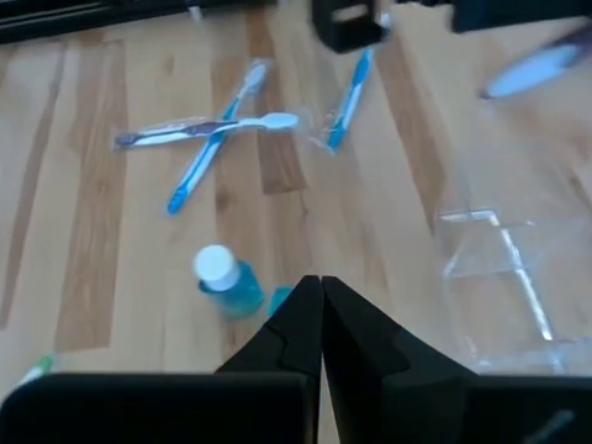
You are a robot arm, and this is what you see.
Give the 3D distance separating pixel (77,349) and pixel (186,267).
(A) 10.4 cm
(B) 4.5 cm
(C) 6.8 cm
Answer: A
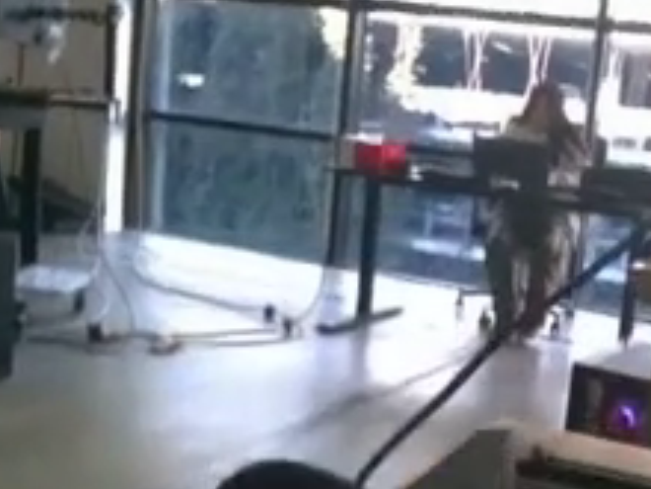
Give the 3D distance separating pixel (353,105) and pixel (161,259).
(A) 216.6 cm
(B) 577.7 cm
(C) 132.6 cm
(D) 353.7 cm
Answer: C
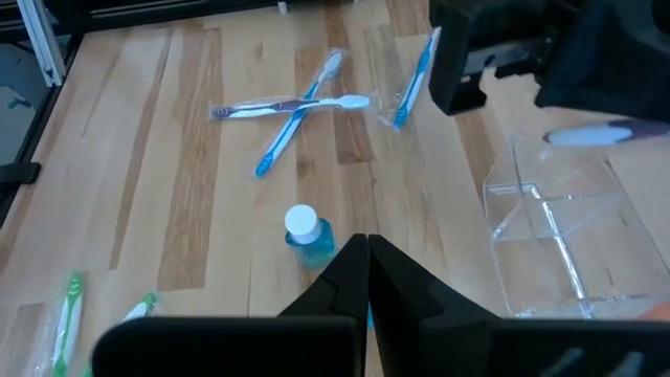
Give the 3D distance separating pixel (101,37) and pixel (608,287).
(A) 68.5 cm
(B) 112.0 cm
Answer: A
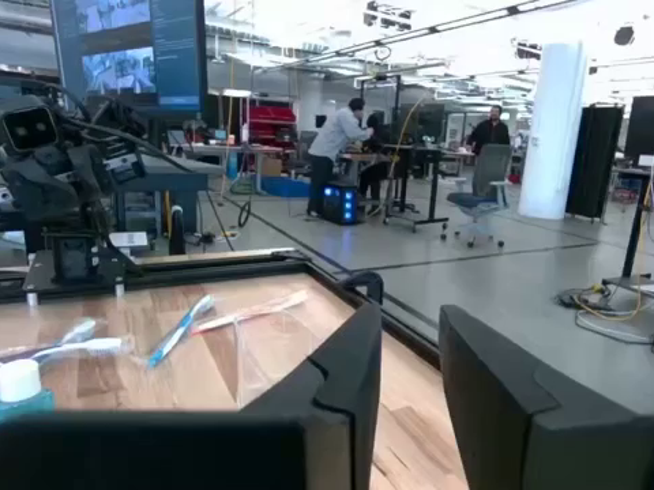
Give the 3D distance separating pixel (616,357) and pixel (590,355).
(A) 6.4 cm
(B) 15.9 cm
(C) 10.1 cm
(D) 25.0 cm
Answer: B
